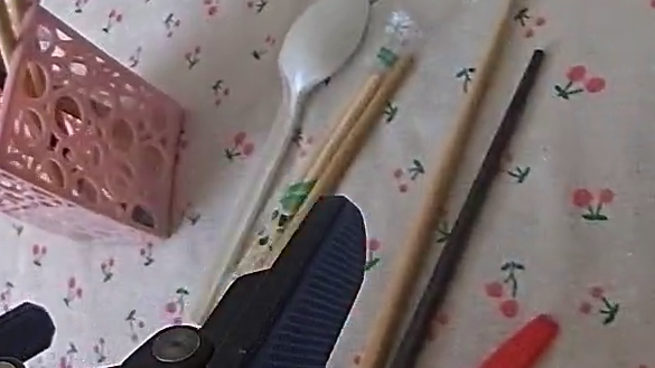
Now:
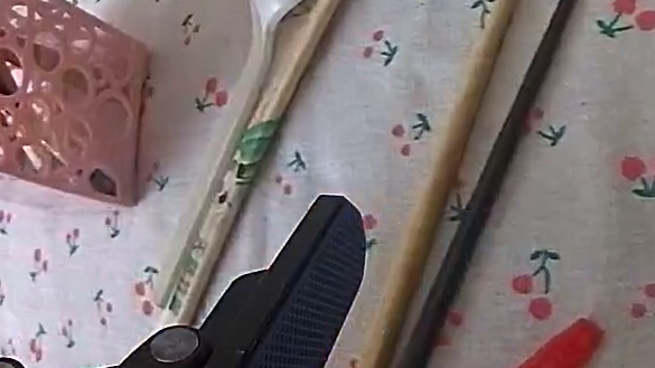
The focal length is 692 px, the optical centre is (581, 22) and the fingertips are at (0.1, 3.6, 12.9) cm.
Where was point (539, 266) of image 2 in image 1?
[508, 275]
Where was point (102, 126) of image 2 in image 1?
[144, 170]
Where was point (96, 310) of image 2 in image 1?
[128, 328]
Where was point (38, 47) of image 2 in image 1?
[93, 99]
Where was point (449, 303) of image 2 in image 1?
[436, 307]
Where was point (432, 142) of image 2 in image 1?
[424, 182]
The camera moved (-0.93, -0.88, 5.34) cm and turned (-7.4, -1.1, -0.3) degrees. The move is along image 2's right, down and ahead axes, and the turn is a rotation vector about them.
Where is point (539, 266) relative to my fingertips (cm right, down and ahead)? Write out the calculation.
Match in image 1: (508, 275)
Lens distortion: large, but it has little effect on this depth
With the camera's turn undone = (508, 275) rotated by (7.4, 1.1, 0.3) degrees = (523, 177)
Shift in y = 177 - 266 = -89 px
Pixels from centre = 177 - 22 = 155 px
Depth = (focal length * move down - pixels from centre * move ahead) / shift = (692 * (-0.88) - 155 * 5.34) / (-89) = (-608.96 - 827.7) / (-89) = -1436.66 / (-89) = 16.1 cm
Right of the camera ~ -1.1 cm
Down from the camera ~ 6.0 cm
Offset = (right, down, depth) - fingertips = (-1.1, 6.0, 16.1) - (0.1, 3.6, 12.9) = (-1.2, 2.4, 3.2) cm
Would the fingertips close on that exact spot? no
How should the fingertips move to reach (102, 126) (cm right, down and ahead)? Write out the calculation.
Match in image 1: (144, 170)
Lens distortion: too large to triangulate
Depth ~ 20.4 cm
Right of the camera ~ -17.3 cm
Down from the camera ~ 3.8 cm
Offset = (right, down, depth) - fingertips = (-17.3, 3.8, 20.4) - (0.1, 3.6, 12.9) = (-17.4, 0.2, 7.5) cm
Would the fingertips close on that exact spot? no
